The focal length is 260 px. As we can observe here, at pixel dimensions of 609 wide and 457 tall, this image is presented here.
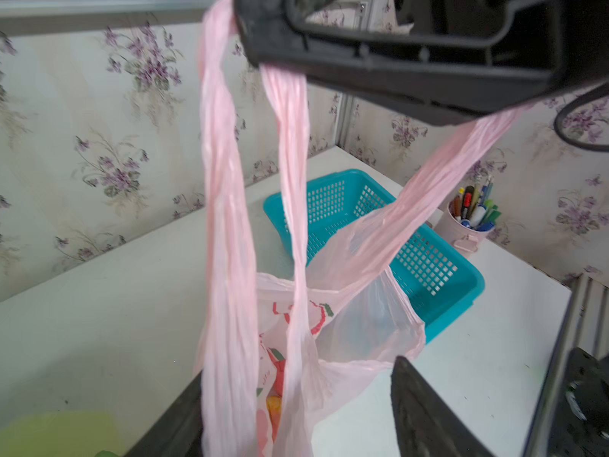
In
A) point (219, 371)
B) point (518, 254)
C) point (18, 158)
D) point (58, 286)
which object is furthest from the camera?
point (518, 254)

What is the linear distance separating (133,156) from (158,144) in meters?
0.051

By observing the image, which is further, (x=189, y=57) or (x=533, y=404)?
(x=189, y=57)

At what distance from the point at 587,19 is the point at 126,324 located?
55.8 centimetres

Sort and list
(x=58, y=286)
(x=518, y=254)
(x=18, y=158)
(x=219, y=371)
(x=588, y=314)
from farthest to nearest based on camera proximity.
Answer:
(x=518, y=254), (x=588, y=314), (x=58, y=286), (x=18, y=158), (x=219, y=371)

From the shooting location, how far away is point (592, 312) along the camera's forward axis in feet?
1.720

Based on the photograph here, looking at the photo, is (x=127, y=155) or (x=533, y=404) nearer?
(x=533, y=404)

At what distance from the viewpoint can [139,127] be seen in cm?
48.3

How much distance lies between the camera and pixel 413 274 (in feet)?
1.743

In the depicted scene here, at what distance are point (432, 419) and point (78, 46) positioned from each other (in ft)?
1.824

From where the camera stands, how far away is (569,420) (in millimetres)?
386

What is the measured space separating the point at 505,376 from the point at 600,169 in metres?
0.439

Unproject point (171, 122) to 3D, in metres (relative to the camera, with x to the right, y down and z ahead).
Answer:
(-0.268, -0.199, 0.519)

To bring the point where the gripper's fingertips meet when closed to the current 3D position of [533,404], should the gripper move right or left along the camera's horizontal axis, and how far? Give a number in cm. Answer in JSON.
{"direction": "right", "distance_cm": 36.6}

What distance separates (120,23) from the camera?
394 millimetres

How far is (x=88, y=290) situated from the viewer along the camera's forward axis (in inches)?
18.54

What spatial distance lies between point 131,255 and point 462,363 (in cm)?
65.0

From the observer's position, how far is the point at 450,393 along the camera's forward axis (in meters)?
0.405

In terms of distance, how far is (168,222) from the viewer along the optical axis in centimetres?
62.4

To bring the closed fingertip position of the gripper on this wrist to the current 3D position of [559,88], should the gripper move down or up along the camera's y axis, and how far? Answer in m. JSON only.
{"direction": "up", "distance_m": 0.080}

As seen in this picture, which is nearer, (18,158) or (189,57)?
(18,158)

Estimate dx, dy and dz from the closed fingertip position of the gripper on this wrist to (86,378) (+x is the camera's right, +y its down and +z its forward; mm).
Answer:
(-319, 155, 286)

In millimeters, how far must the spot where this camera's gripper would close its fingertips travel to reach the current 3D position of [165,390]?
388

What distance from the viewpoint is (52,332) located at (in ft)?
1.375

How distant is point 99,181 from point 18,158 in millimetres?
106

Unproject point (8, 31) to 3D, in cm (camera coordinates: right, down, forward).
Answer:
(-36.6, -22.9, 32.1)

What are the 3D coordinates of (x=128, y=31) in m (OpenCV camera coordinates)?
(-0.277, -0.290, 0.405)
